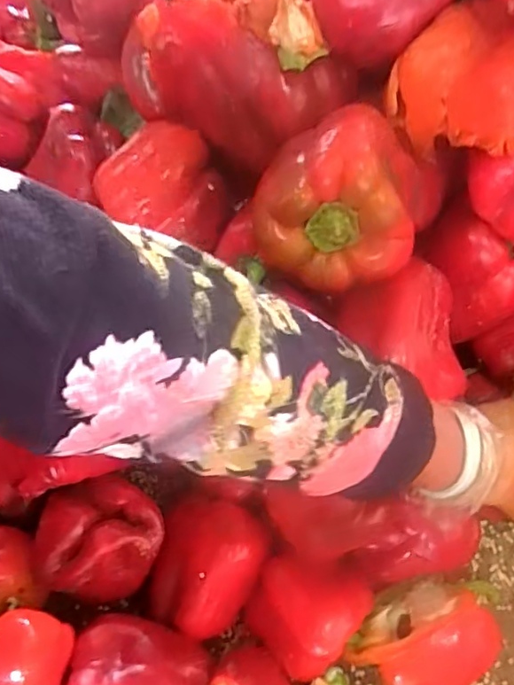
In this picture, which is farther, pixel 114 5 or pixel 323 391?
pixel 114 5

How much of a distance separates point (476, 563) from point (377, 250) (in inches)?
12.03

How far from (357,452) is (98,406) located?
0.14 meters

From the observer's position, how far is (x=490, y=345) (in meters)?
0.49

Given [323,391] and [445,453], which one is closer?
[323,391]

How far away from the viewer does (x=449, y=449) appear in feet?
1.18

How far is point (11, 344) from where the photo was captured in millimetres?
188

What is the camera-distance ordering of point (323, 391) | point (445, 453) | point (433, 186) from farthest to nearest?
point (433, 186), point (445, 453), point (323, 391)

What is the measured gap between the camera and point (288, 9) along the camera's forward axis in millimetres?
400

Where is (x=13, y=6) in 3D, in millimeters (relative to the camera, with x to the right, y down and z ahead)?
(-257, -353, 710)

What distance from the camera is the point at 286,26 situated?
16.00 inches

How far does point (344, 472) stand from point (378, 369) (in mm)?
60

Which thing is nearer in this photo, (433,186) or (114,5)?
(433,186)

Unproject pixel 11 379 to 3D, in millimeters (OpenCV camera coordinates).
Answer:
(-79, 14, 195)

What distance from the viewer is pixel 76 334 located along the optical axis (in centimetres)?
19.8

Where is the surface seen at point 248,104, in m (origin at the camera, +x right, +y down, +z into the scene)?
(-0.003, -0.169, 0.451)

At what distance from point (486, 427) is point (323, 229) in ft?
0.55

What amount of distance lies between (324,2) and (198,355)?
30.0 centimetres

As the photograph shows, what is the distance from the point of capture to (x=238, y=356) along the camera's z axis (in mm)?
250

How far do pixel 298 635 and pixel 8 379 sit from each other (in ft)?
1.04

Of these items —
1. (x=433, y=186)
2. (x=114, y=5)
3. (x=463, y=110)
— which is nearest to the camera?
(x=463, y=110)

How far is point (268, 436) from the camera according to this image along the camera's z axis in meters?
0.27

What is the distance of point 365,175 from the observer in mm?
365
